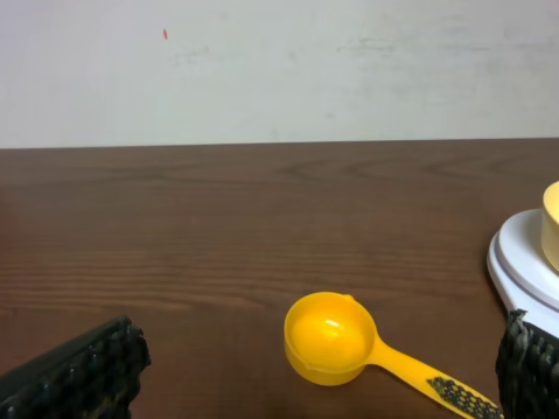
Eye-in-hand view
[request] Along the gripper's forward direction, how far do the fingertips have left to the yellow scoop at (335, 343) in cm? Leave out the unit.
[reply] 13.7
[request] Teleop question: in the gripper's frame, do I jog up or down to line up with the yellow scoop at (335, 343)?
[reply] down
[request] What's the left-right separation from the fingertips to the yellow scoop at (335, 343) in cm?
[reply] 0.9 to the right
